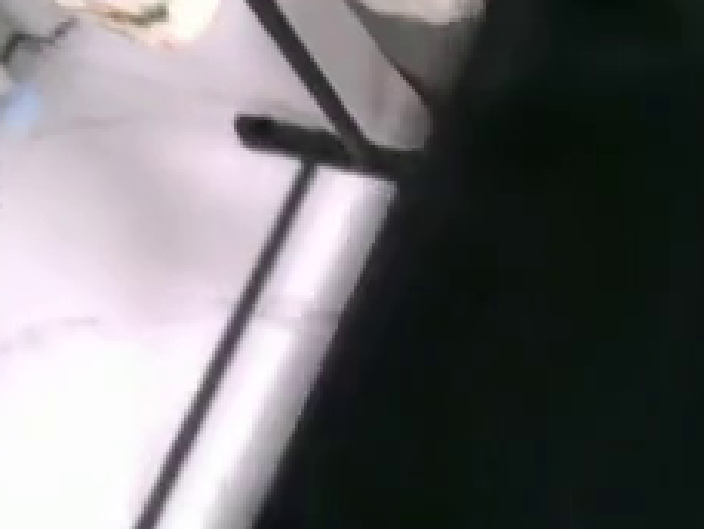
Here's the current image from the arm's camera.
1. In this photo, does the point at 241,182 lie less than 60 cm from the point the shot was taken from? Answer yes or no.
no
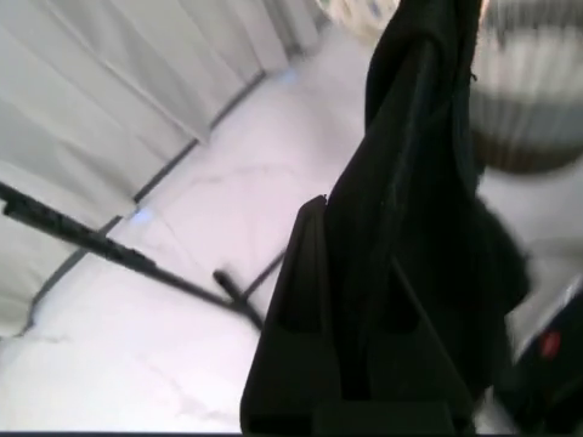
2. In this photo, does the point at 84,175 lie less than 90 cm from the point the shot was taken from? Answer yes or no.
no
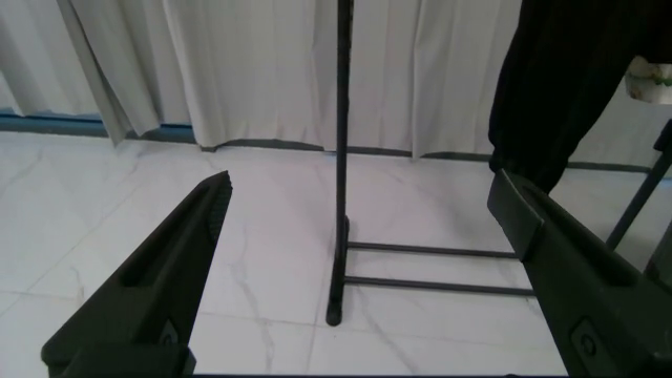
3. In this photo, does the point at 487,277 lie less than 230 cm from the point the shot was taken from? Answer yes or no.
yes
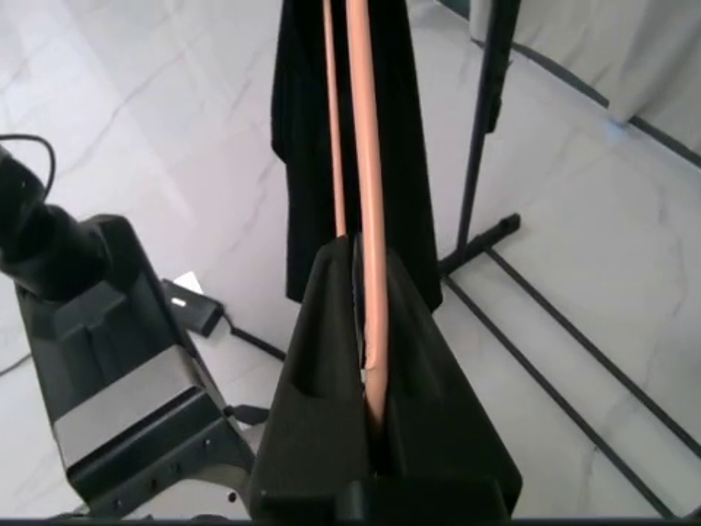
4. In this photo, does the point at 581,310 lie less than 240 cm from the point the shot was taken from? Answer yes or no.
yes
